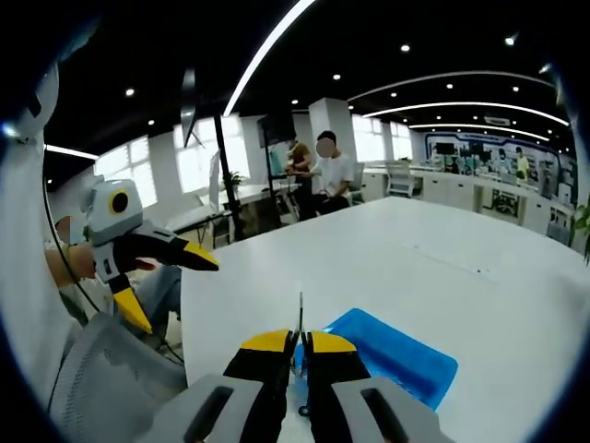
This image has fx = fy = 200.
Q: Camera distance of pixel <142, 196>?
a: 2.10 meters
b: 1.37 meters
c: 3.22 meters
A: c: 3.22 meters
Q: Distance of pixel <343, 198> from the lens?
a: 3.19 meters
b: 2.01 meters
A: b: 2.01 meters
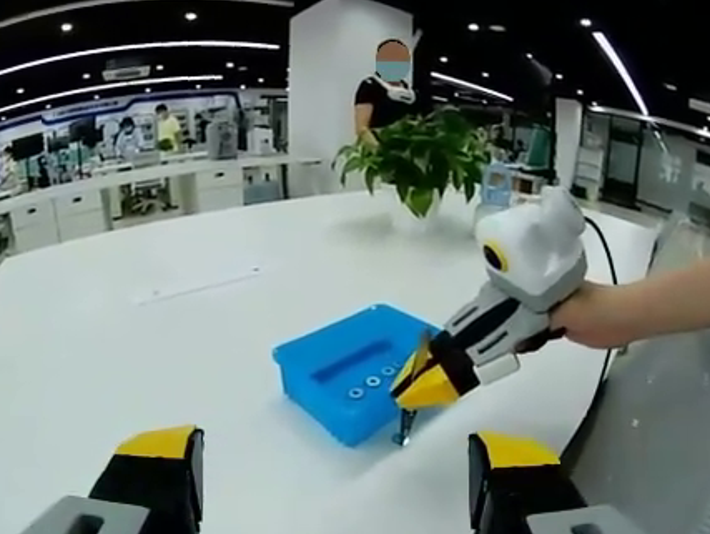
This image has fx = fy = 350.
Q: Camera distance of pixel <85, 386>?
a: 0.31 meters
b: 0.20 meters
A: a: 0.31 meters
Q: Distance of pixel <210, 77> from the lens?
a: 3.34 meters
b: 4.78 meters
A: b: 4.78 meters
